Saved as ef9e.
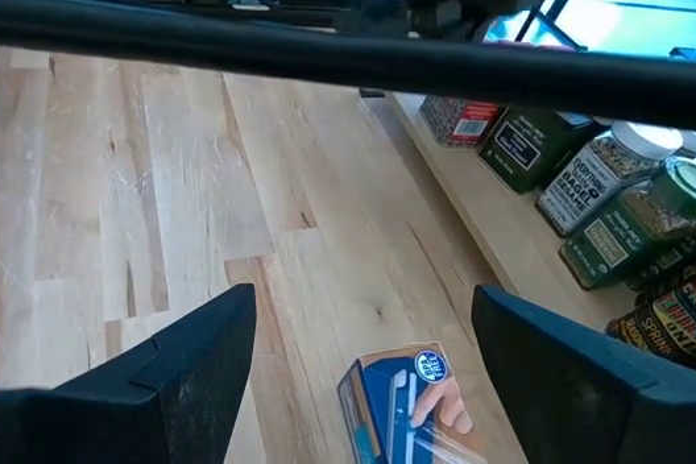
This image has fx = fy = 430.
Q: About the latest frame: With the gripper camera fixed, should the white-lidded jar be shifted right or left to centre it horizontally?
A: left
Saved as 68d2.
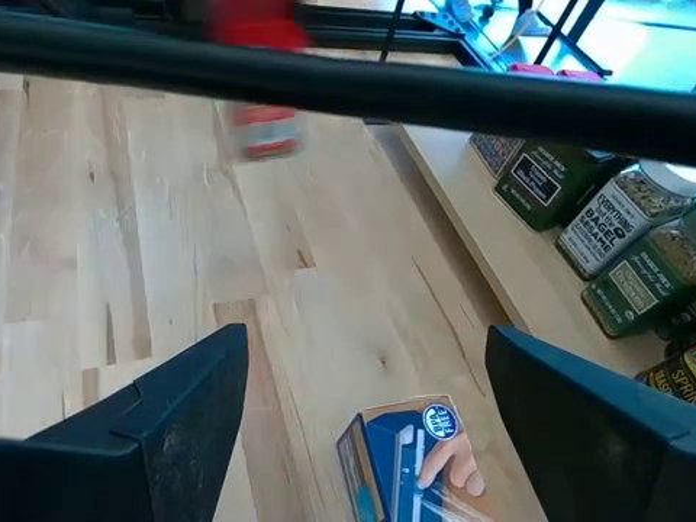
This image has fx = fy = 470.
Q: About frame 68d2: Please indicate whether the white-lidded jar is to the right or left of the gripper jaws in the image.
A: right
